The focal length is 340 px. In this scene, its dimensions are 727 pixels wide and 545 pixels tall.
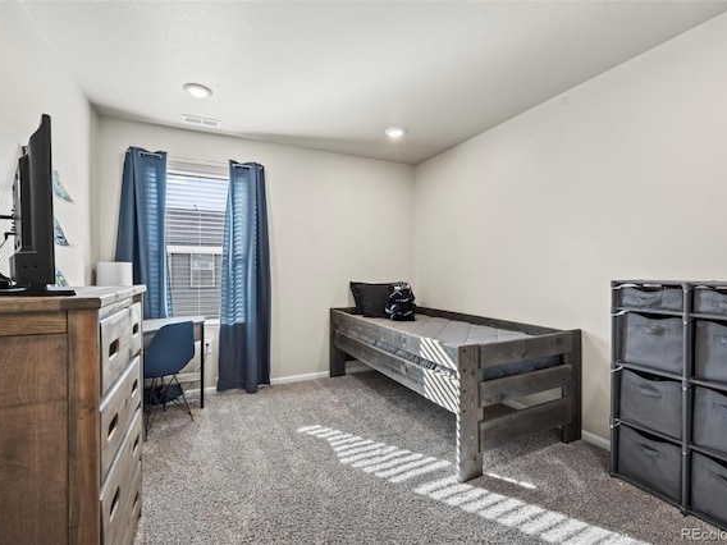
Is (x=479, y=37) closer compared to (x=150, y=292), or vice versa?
(x=479, y=37)

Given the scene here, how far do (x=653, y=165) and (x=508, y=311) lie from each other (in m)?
1.41

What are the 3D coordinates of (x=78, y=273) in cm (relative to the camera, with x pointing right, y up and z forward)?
(-203, 0, 234)

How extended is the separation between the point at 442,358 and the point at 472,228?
5.46 ft

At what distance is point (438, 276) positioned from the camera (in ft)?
12.6

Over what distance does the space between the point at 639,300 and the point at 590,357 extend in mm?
653

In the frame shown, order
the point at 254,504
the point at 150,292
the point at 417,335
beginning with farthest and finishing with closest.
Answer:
the point at 150,292, the point at 417,335, the point at 254,504

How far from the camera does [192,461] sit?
2.10 m

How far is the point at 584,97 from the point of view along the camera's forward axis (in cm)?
242

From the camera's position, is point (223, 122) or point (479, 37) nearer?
point (479, 37)

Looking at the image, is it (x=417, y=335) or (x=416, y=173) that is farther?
(x=416, y=173)

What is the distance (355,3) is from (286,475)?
257 centimetres

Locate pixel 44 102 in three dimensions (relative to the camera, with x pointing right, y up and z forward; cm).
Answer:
(-176, 93, 180)

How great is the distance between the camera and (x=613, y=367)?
2027 mm

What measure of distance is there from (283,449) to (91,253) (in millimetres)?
2200

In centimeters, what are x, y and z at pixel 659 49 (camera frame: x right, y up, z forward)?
(175, 132, 204)

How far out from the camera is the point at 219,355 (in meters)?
3.22

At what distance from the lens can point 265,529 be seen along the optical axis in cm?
156

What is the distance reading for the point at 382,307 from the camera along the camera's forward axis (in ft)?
12.0

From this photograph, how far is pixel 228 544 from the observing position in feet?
4.83

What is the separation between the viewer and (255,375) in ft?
10.6

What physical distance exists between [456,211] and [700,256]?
6.50ft

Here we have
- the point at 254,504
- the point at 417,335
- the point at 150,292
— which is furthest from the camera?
the point at 150,292
